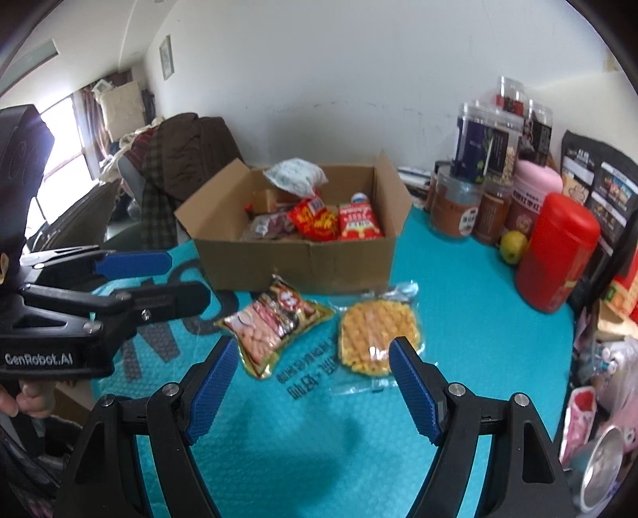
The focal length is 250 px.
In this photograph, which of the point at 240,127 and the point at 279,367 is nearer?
the point at 279,367

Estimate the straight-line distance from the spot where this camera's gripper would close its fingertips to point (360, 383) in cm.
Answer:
11.7

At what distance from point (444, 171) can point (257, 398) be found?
1.315ft

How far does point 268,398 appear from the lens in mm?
208

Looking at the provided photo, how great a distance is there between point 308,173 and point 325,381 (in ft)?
0.956

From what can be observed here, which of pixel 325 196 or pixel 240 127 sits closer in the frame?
pixel 325 196

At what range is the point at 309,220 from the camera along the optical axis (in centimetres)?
36.7

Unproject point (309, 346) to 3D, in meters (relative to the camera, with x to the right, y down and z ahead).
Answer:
(-0.005, 0.078, 0.250)

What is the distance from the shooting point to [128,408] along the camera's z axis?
60 millimetres

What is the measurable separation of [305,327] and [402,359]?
151mm

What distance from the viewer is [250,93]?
0.806 m

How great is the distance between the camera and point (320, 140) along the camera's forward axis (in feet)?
2.356

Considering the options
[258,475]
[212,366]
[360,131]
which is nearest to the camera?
[212,366]

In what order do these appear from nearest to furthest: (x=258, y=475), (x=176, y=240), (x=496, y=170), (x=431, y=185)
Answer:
(x=258, y=475)
(x=496, y=170)
(x=431, y=185)
(x=176, y=240)

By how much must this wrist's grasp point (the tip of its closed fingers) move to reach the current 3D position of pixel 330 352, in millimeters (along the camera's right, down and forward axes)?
(15, 45, 114)

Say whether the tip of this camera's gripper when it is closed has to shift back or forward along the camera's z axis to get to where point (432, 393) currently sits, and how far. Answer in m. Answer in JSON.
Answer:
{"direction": "back", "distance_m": 0.057}

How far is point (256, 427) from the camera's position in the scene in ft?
0.610

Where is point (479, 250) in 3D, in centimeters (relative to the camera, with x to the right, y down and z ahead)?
(27.9, -3.7, 34.8)

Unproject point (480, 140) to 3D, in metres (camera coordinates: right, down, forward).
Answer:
(0.224, -0.179, 0.241)

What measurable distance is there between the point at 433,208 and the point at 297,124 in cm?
61.4

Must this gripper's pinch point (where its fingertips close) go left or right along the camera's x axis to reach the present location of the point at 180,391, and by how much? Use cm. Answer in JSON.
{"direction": "left", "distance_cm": 5.0}

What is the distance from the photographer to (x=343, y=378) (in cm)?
22.0

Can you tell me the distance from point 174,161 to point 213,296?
64.5 cm

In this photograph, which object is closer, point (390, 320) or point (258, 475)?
point (258, 475)

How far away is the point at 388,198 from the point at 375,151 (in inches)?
15.68

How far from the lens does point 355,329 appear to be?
0.233 m

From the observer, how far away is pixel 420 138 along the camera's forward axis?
1.599 ft
